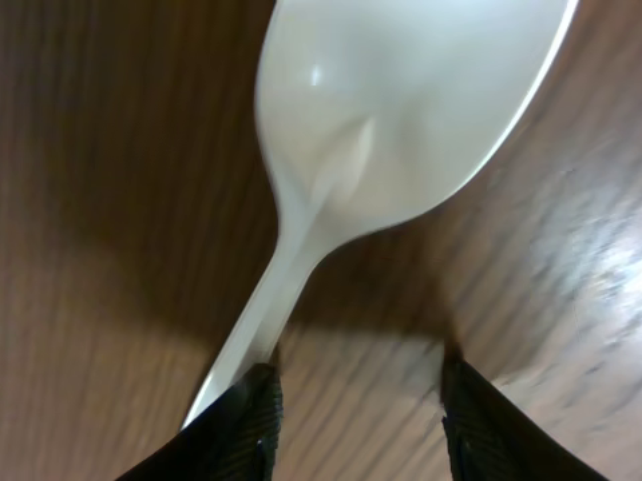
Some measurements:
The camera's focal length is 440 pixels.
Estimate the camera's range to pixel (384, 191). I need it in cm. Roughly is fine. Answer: 8
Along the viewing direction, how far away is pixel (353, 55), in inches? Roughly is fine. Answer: 3
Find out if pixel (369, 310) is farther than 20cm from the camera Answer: No
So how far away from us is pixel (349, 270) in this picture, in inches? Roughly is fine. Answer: 3
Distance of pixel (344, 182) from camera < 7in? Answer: Yes
